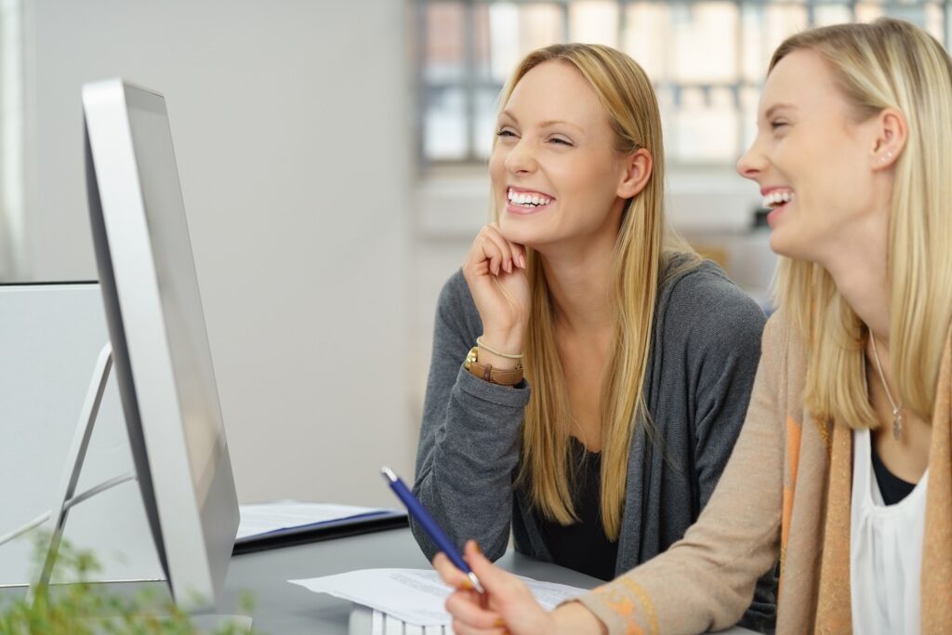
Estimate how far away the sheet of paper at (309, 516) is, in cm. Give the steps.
Edges: (235, 538), (385, 509)
Actual size: about 16.8 cm
Size in the image = sqrt((385 - 235)^2 + (538 - 509)^2) = 153 px
Focal length: about 2590 px
Depth = focal length * actual size / size in the image = 2590 * 16.8 / 153 = 284.4 cm
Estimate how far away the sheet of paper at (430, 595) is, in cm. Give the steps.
Edges: (312, 591), (587, 591)
Actual size: about 26.9 cm
Size in the image = 587 - 312 = 275 px
Depth = focal length * actual size / size in the image = 2590 * 26.9 / 275 = 253.3 cm
